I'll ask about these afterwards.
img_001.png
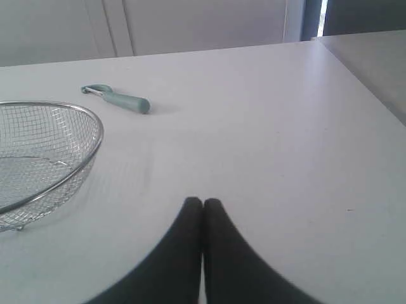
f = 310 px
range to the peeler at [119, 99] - 20 in
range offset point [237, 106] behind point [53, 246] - 7 in
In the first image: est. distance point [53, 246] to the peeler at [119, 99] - 11 in
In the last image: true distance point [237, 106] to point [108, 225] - 10 in
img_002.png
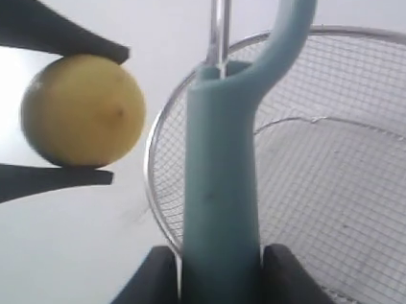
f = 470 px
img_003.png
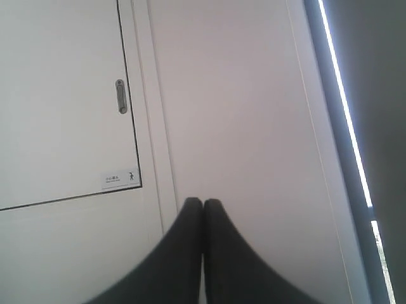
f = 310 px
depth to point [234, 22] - 47 in
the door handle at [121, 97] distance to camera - 46 in
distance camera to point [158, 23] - 47 in
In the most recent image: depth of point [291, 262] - 43 in
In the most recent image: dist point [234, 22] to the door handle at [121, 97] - 20 in
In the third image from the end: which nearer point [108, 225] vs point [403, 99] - point [108, 225]
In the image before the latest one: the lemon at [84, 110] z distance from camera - 8 in
